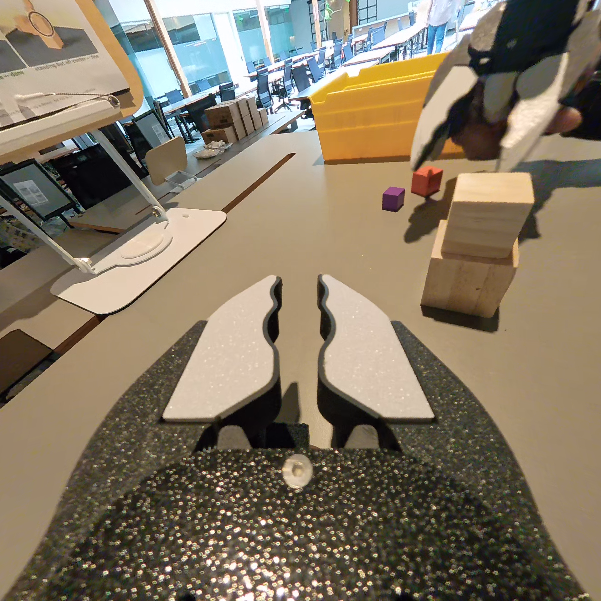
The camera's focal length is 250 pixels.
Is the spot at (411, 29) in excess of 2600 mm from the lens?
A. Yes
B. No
A.

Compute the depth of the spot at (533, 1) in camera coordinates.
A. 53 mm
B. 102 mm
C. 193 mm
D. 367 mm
C.

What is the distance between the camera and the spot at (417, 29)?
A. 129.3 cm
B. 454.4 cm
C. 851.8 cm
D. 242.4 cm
B.

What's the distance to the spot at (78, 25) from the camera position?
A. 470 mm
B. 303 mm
B.

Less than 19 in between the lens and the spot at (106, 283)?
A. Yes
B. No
A.

